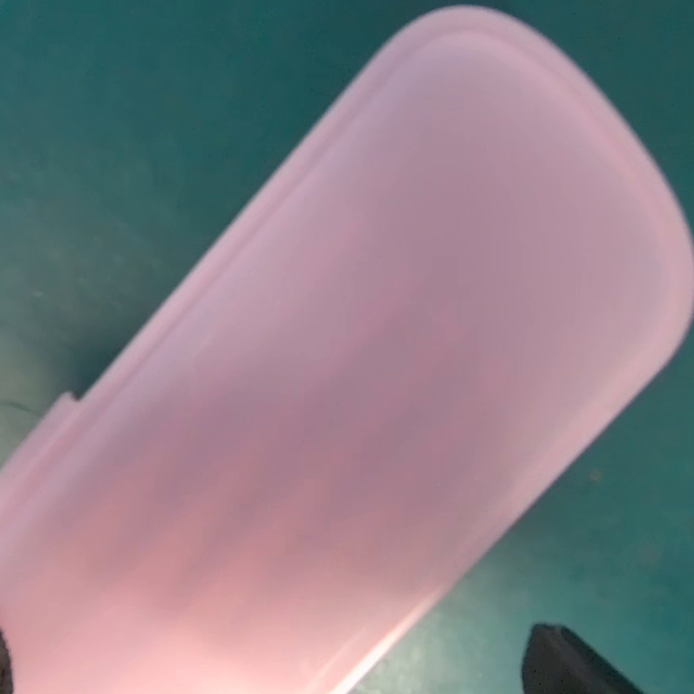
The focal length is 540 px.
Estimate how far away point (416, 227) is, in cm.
10.2
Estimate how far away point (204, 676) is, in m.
0.114
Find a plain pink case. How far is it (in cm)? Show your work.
Pixel: (435, 304)
Edges: (113, 363), (405, 631)
Span in pixels = sqrt((405 - 113)^2 + (631 - 363)^2) = 396 px
Actual span ≈ 8.3 cm
Distance from the camera = focal length * actual span / span in pixels = 540 * 8.3 / 396 = 11.3 cm
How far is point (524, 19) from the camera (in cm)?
9.8
